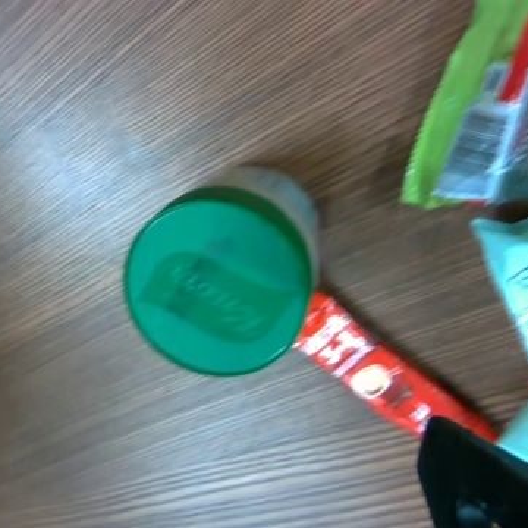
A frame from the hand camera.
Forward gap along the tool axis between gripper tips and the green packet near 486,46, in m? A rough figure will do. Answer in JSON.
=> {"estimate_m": 0.12}
